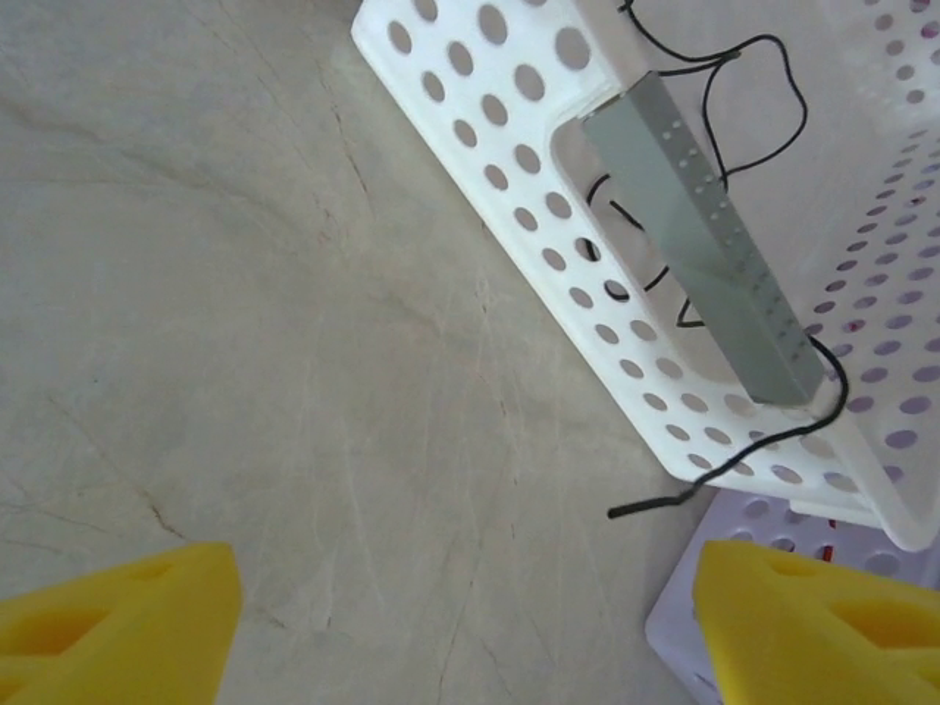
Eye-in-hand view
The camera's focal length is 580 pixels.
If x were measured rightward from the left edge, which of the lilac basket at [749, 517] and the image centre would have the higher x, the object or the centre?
the object
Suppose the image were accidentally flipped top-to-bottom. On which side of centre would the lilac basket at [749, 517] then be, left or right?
right
